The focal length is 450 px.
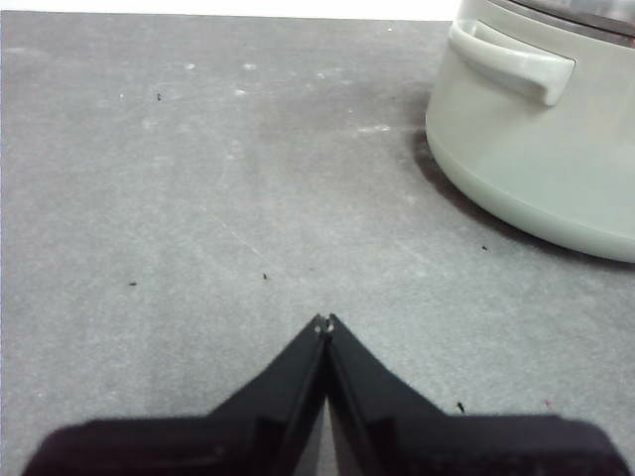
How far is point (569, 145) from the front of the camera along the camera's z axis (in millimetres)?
242

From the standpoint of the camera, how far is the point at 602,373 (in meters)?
0.229

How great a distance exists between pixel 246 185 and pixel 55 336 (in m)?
0.157

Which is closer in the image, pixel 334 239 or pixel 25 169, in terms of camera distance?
pixel 334 239

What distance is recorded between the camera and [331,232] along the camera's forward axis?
296mm

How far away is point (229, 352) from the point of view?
0.219 metres

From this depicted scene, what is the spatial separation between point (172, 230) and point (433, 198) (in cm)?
18.6

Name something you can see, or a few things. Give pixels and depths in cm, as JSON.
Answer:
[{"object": "pot", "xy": [536, 160], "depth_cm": 25.7}]

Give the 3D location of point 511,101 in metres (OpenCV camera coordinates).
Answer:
(0.105, -0.077, 0.255)

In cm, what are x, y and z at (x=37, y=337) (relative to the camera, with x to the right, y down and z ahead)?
(-13.7, 4.7, 21.6)

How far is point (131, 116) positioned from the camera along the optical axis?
1.275 ft

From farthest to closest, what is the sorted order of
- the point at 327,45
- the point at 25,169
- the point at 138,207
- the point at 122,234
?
the point at 327,45 > the point at 25,169 > the point at 138,207 > the point at 122,234

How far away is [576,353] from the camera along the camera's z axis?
23.7cm

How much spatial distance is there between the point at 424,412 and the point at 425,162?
1.046ft

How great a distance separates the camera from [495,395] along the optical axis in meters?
0.214

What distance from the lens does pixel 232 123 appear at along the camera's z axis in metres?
0.396

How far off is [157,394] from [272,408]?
0.141 meters

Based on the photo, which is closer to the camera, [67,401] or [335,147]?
[67,401]
